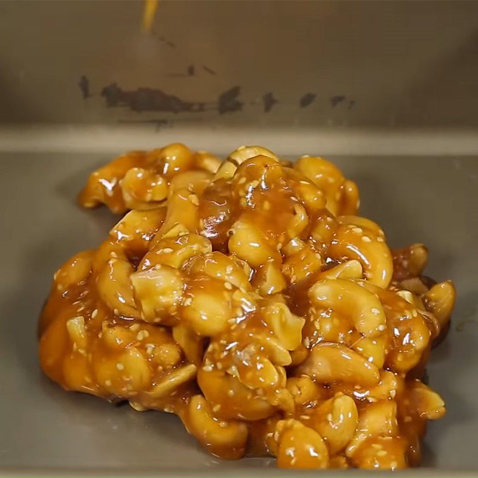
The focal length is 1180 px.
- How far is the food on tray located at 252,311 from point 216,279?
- around 1.7cm
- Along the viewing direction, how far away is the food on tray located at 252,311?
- around 40.6cm
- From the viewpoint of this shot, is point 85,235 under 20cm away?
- no
